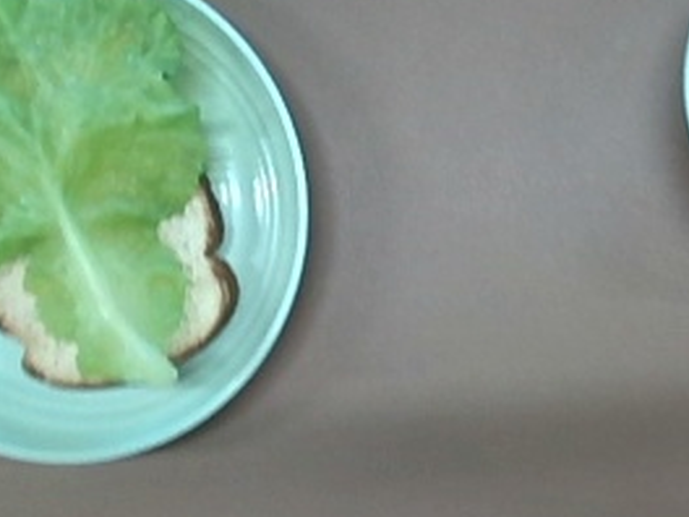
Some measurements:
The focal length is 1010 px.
The spot at (345, 364) lies at roughly 42.6 cm from the camera.
The distance between the lens and the spot at (525, 82) is 41.2 cm.
From the spot at (617, 63) to the spot at (575, 494) it is 17.7 cm.
Looking through the camera, the spot at (319, 40) is about 43.1 cm away.
The segment joining the spot at (525, 82) and the spot at (345, 364) has a length of 13.7 cm.
The spot at (37, 359) lies at roughly 43.4 cm from the camera.
The distance from the camera to the spot at (575, 494) comes out to 40.4 cm.
